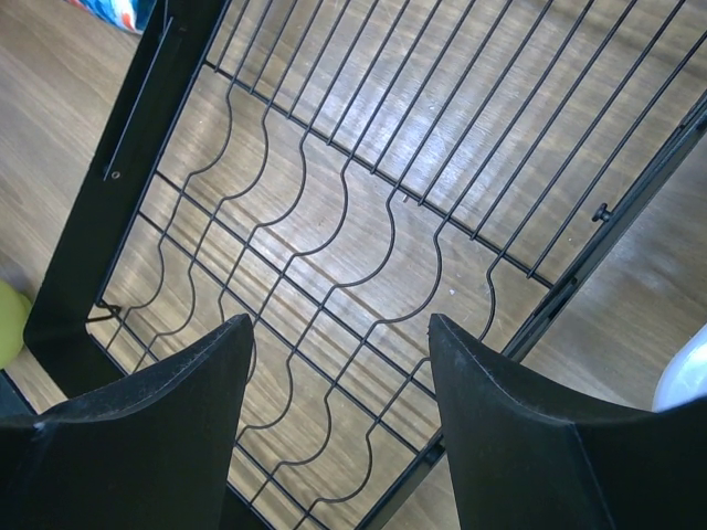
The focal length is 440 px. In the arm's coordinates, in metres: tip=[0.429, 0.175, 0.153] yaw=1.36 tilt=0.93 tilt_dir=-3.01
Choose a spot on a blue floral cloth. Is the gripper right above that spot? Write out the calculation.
Blue floral cloth: pixel (128, 19)
Going straight down, the gripper lands at: (432, 294)
Error right in the image: about -0.209 m
Error up in the image: about 0.198 m
Image right, in the arm's axes = (cos(yaw), sin(yaw)) = (cos(1.36), sin(1.36)) = (0.209, 0.978)
Image up, in the arm's axes = (-sin(yaw), cos(yaw)) = (-0.978, 0.209)
Move = error right * image right + error up * image up = -0.209 * (0.209, 0.978) + 0.198 * (-0.978, 0.209) = (-0.237, -0.163) m
Goal = tip + move = (0.429, 0.175) + (-0.237, -0.163) = (0.192, 0.012) m
Length of the move = sqrt((-0.237)^2 + (-0.163)^2) = 0.288 m
Lined up (within 0.02 m)? 0.288 >= 0.02, so no
